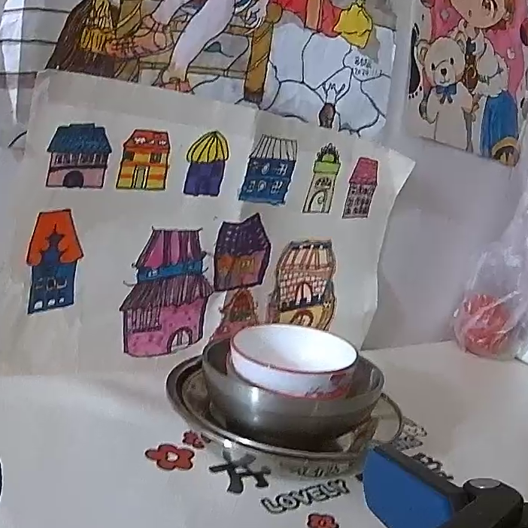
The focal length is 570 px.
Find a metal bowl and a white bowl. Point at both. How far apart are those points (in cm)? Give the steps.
Metal bowl: pixel (270, 416), depth ≈ 34.1 cm
White bowl: pixel (282, 365), depth ≈ 37.7 cm
Difference across the image ≈ 3.1 cm
Depth difference = 37.7 - 34.1 = 3.6 cm
Total distance = sqrt(difference across the image^2 + depth difference^2) = sqrt(3.1^2 + 3.6^2) = 4.8 cm
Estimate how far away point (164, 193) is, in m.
0.438
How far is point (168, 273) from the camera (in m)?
0.461
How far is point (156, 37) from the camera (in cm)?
39.2
